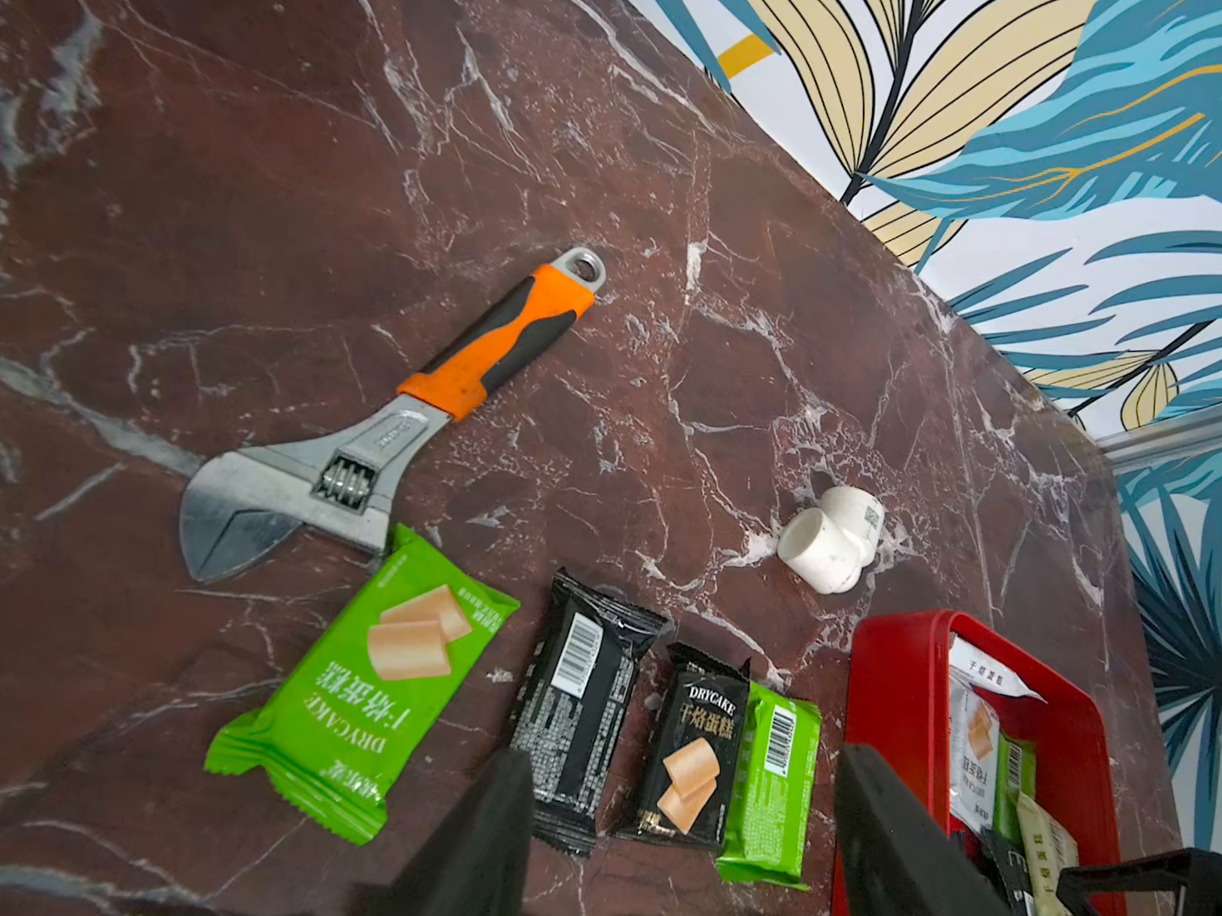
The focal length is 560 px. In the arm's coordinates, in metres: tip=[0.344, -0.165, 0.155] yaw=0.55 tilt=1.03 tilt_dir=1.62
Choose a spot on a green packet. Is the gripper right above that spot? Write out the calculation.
Green packet: pixel (332, 738)
Where the gripper would land: (434, 732)
Gap right in the picture ≈ -0.034 m
Gap up in the picture ≈ 0.001 m
Picture right, in the arm's axes = (cos(yaw), sin(yaw)) = (cos(0.55), sin(0.55)) = (0.853, 0.523)
Picture up, in the arm's axes = (-sin(yaw), cos(yaw)) = (-0.523, 0.853)
Move = gap right × picture right + gap up × picture up = -0.034 × (0.853, 0.523) + 0.001 × (-0.523, 0.853) = (-0.030, -0.017) m
Target = tip + move = (0.344, -0.165) + (-0.030, -0.017) = (0.314, -0.182) m
Distance to move = √((-0.030)² + (-0.017)²) = 0.034 m
Lined up (within 0.02 m)? 0.034 ≥ 0.02, so no
